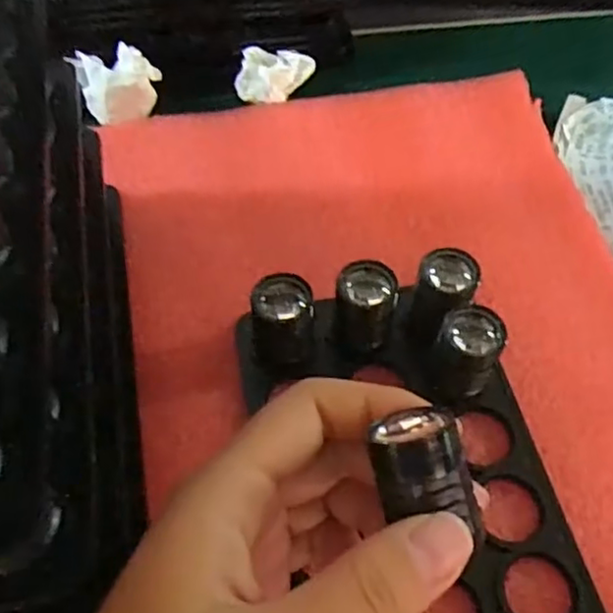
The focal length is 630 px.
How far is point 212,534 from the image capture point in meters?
0.149

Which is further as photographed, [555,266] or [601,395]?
[555,266]

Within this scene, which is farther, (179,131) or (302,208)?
(179,131)

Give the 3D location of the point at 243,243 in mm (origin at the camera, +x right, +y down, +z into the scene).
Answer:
(-28, -28, 284)

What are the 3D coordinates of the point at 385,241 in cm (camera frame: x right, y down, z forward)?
(3.6, -3.0, 28.9)

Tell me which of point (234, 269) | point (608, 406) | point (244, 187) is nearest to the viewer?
point (608, 406)

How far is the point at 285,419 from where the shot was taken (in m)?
0.170

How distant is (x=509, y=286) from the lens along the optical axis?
0.275 meters

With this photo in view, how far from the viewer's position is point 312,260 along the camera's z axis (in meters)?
0.279

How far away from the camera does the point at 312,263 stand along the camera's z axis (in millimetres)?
278

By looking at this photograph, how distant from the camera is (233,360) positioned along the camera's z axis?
0.255 metres

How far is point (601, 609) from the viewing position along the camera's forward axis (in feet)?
0.665

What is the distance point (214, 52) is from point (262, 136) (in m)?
0.061

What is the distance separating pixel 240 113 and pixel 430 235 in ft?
0.407

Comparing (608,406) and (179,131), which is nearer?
(608,406)

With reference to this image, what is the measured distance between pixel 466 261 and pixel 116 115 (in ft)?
0.653

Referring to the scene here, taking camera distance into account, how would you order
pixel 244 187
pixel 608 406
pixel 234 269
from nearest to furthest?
pixel 608 406 → pixel 234 269 → pixel 244 187

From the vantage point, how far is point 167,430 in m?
0.236

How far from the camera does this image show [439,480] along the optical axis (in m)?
0.156

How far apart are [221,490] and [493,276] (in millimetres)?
170

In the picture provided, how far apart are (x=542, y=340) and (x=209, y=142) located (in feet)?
0.610

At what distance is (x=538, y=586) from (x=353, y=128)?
8.77 inches

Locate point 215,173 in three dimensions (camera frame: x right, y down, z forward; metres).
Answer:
(-0.044, -0.065, 0.308)
